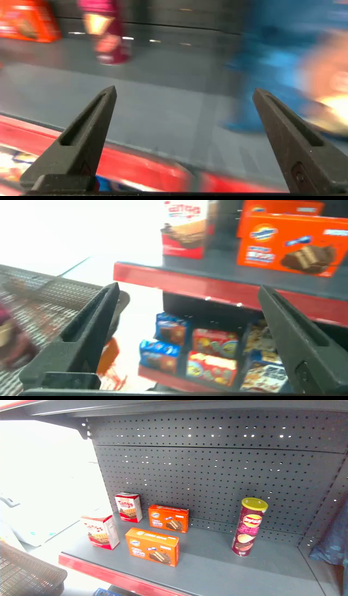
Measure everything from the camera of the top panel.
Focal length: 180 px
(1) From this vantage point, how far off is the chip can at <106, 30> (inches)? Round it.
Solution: It's roughly 13 inches from the lens.
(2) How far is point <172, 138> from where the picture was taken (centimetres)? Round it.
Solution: The depth is 24 centimetres.
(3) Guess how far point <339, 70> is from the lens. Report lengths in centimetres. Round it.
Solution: It's roughly 18 centimetres from the lens.
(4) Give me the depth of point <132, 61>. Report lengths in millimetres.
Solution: 394 millimetres, roughly.
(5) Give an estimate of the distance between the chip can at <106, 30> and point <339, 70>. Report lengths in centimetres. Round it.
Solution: Estimated: 35 centimetres.
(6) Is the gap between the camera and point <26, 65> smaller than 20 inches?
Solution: Yes
